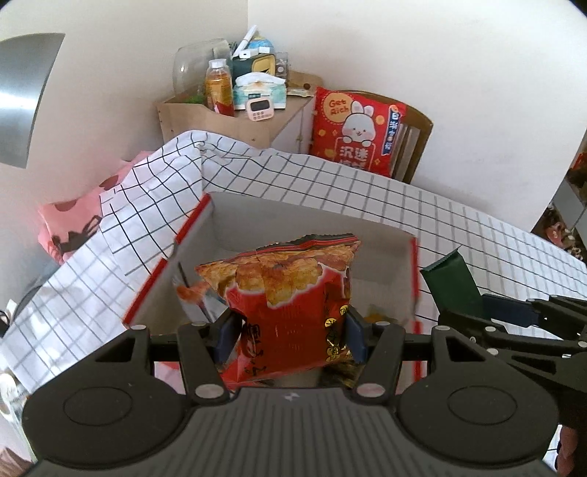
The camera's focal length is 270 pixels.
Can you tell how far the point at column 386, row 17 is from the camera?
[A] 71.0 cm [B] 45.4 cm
A
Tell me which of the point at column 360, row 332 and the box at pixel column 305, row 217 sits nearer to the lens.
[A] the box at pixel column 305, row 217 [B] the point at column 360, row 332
B
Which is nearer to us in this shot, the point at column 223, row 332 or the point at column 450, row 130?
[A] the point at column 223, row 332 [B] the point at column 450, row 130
A
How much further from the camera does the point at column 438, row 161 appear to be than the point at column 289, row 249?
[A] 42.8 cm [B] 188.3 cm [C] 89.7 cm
C
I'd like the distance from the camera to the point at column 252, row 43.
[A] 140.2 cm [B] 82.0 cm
B
